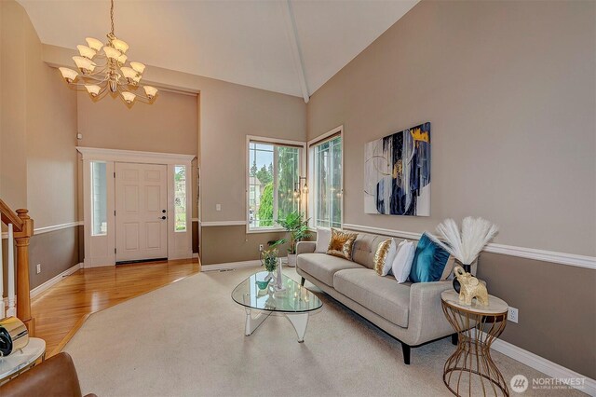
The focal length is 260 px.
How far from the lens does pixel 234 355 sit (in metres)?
2.14

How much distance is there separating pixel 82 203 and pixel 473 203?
6180mm

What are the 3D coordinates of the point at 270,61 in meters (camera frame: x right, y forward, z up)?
(-0.50, 4.67, 2.48)

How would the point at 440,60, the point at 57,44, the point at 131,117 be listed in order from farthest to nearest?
the point at 131,117 → the point at 57,44 → the point at 440,60

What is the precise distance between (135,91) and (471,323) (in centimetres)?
609

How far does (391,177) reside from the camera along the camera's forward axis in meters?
3.26

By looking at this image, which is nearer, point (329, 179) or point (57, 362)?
point (57, 362)

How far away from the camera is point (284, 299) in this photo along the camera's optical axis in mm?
2334

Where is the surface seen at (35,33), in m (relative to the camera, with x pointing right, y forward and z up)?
(-3.68, 3.63, 2.32)

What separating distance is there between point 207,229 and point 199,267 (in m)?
0.75

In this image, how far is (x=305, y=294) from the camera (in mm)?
2441

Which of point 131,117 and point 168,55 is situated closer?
point 168,55

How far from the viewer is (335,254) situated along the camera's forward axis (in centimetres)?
361

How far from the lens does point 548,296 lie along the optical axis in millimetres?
1913

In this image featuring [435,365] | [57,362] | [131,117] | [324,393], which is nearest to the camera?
[57,362]

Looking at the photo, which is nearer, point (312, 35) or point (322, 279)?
point (322, 279)

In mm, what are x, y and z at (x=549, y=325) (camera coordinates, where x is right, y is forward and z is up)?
(1855, 1902, -936)

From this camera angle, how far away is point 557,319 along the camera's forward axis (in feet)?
6.12

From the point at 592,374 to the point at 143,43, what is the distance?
6096 mm

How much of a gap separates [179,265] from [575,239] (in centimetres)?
553

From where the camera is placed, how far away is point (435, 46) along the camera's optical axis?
2.77 metres

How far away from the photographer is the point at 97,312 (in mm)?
2953

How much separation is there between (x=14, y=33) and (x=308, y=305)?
4.80 meters
